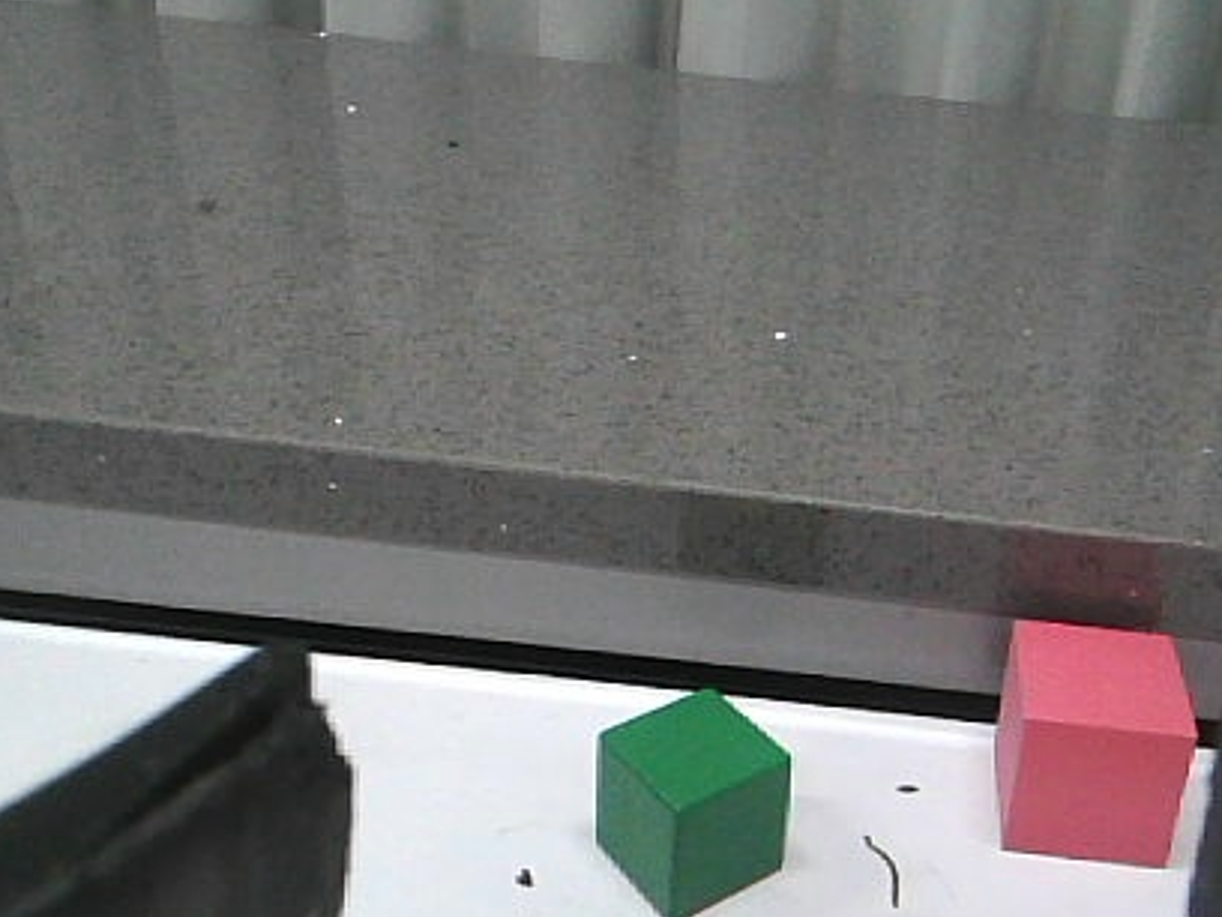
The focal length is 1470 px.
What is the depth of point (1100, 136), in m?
1.056
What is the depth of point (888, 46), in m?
1.133
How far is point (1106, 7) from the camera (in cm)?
110.3
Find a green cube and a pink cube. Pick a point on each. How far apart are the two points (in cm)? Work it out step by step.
Green cube: pixel (696, 783), depth ≈ 47.9 cm
Pink cube: pixel (1094, 708), depth ≈ 51.2 cm
Gap in the image plane ≈ 13.8 cm
Depth gap = 51.2 - 47.9 = 3.3 cm
Distance = √(gap in the image plane² + depth gap²) = √(13.8² + 3.3²) = 14.2 cm
